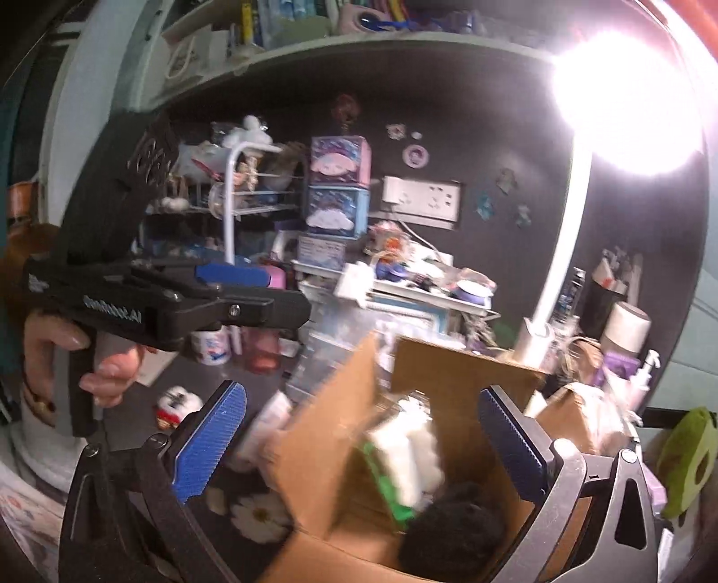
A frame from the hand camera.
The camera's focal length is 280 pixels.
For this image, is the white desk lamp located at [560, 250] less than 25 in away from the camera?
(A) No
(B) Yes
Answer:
(B)
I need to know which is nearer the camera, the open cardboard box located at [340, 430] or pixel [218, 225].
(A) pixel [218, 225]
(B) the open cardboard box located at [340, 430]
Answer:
(B)
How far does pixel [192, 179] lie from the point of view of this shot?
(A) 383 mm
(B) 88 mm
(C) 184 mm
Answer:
(A)
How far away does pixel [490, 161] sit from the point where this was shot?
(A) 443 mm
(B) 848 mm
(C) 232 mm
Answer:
(A)
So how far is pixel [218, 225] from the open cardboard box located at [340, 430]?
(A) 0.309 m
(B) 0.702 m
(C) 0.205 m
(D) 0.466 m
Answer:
(B)
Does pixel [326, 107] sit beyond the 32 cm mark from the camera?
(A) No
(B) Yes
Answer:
(B)
